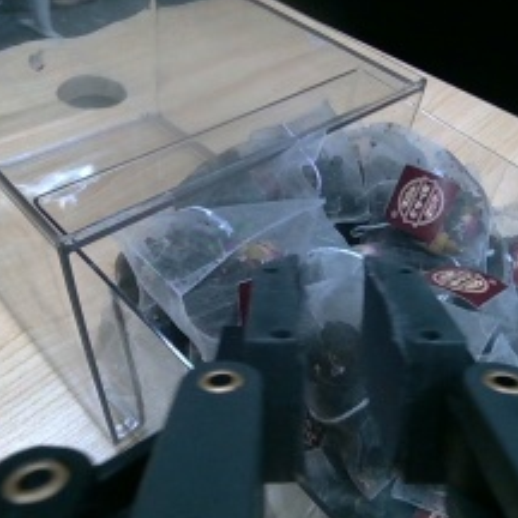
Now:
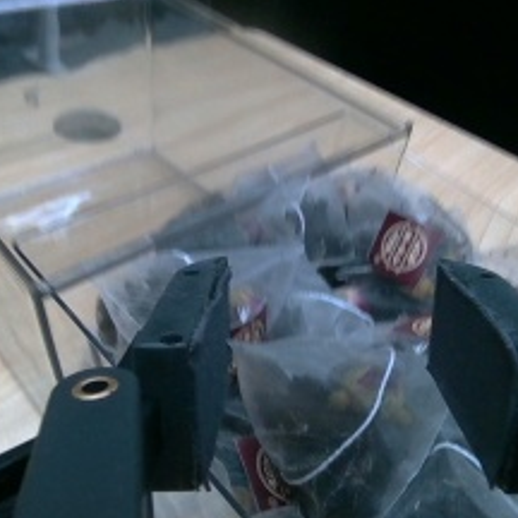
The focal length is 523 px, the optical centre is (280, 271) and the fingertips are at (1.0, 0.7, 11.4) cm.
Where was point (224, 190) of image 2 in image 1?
[239, 146]
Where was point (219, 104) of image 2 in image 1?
[227, 65]
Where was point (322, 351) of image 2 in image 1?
[348, 300]
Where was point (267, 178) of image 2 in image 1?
[283, 133]
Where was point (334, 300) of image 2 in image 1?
[354, 254]
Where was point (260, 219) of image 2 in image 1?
[277, 174]
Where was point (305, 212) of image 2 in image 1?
[321, 168]
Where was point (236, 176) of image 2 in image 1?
[251, 132]
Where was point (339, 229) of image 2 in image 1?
[354, 186]
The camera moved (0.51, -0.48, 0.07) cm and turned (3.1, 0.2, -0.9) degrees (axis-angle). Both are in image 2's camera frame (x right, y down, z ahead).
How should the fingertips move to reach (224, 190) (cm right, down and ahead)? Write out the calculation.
Same point in image 1: (239, 146)
Lens distortion: small
Corrected for the turn = (239, 146) rotated by (-3.1, -0.2, 0.9) degrees = (239, 175)
Disparity in x = 239 − 224 = 15 px
Pixels from centre = 239 − 280 = -41 px
Depth = (focal length × move right − pixels from centre × move ahead) ÷ disparity = (523 × 0.51 − (-41) × 0.07) ÷ 15 = (266.73 − (-2.87)) ÷ 15 = 269.6 ÷ 15 = 18.0 cm
Right of the camera = (x − centre x) × depth ÷ focal length = (224 − 280) × 18.0 ÷ 523 = -1.9 cm
Down from the camera = (y − centre y) × depth ÷ focal length = (190 − 271) × 18.0 ÷ 523 = -2.8 cm
From the fingertips = (right, down, depth) − fingertips = (-1.9, -2.8, 18.0) − (1.0, 0.7, 11.4) = (-2.9, -3.5, 6.6) cm
Would closing now pinch that exact spot? no
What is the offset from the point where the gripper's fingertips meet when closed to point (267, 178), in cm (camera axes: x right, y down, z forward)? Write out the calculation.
Same point in image 1: (283, 133)
Lens distortion: small
Corrected for the turn = (283, 133) rotated by (-3.1, -0.2, 0.9) degrees = (283, 163)
Disparity in x = 283 − 267 = 16 px
Pixels from centre = 283 − 280 = 3 px
Depth = (focal length × move right − pixels from centre × move ahead) ÷ disparity = (523 × 0.51 − 3 × 0.07) ÷ 16 = (266.73 − 0.21) ÷ 16 = 266.52 ÷ 16 = 16.7 cm
Right of the camera = (x − centre x) × depth ÷ focal length = (267 − 280) × 16.7 ÷ 523 = -0.4 cm
Down from the camera = (y − centre y) × depth ÷ focal length = (178 − 271) × 16.7 ÷ 523 = -3.0 cm
From the fingertips = (right, down, depth) − fingertips = (-0.4, -3.0, 16.7) − (1.0, 0.7, 11.4) = (-1.4, -3.7, 5.3) cm
Would closing now pinch that exact spot? no
